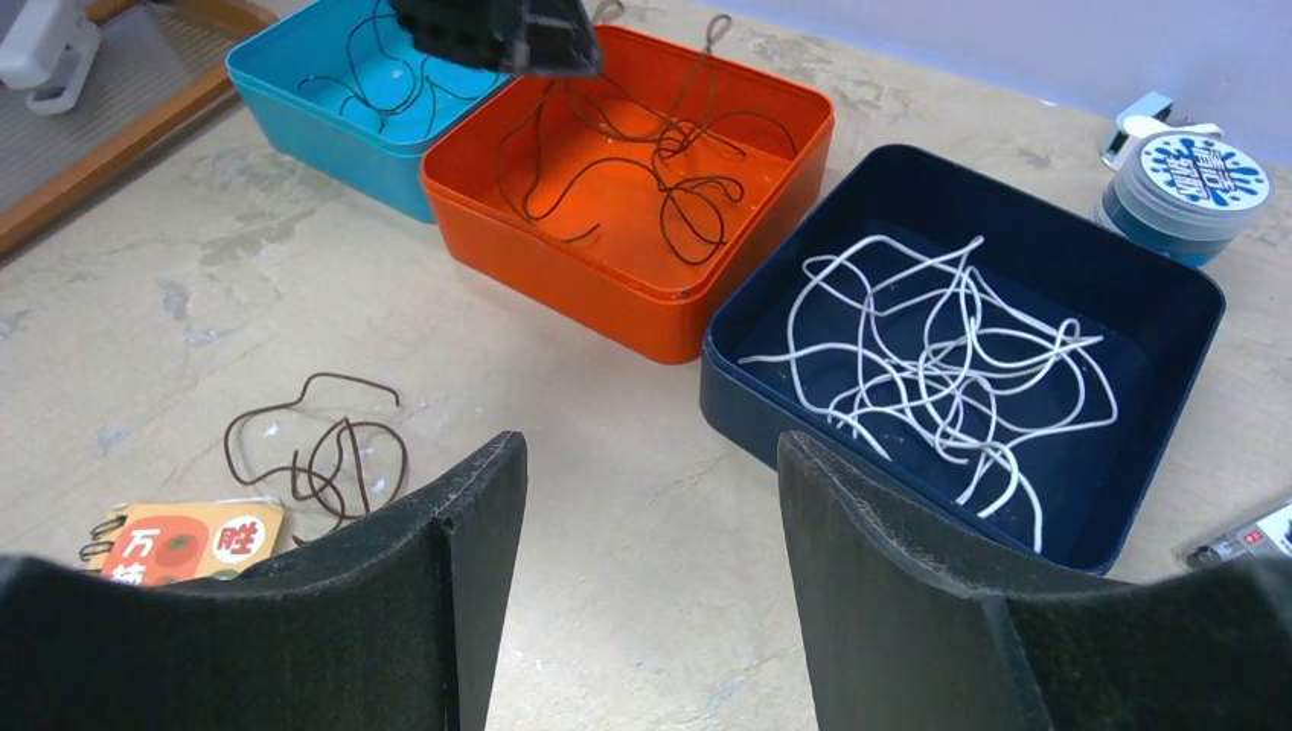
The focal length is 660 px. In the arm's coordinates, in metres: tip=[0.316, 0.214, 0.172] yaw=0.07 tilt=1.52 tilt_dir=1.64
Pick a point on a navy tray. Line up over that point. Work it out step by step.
Navy tray: at (764, 404)
Where the gripper would land: (670, 636)
Gap right in the picture ≈ 0.042 m
Gap up in the picture ≈ 0.081 m
Picture right, in the arm's axes = (cos(yaw), sin(yaw)) = (cos(0.07), sin(0.07)) = (0.998, 0.070)
Picture up, in the arm's axes = (-sin(yaw), cos(yaw)) = (-0.070, 0.998)
Move = gap right × picture right + gap up × picture up = 0.042 × (0.998, 0.070) + 0.081 × (-0.070, 0.998) = (0.036, 0.084) m
Target = tip + move = (0.316, 0.214) + (0.036, 0.084) = (0.352, 0.298) m
Length of the move = √(0.036² + 0.084²) = 0.091 m
Lined up before the move (within 0.02 m)? 0.091 ≥ 0.02, so no
